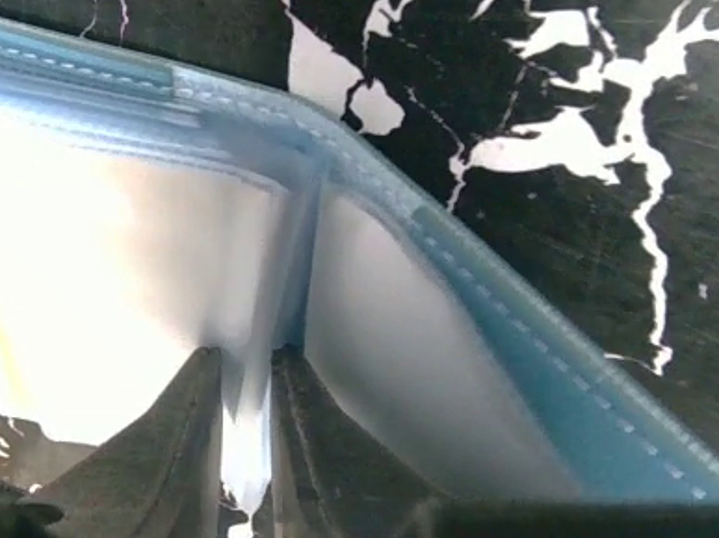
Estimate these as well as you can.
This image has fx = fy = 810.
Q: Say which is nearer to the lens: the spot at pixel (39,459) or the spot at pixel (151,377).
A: The spot at pixel (151,377)
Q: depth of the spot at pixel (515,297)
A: 12.4 centimetres
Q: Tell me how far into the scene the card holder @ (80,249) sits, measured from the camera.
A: 13.5 centimetres
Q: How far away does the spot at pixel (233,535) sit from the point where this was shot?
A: 22.5 centimetres
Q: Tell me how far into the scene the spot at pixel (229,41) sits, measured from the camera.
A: 10.9 centimetres
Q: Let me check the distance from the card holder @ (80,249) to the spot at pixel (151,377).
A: 3.4 centimetres
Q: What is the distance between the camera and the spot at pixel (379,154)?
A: 11.6 centimetres
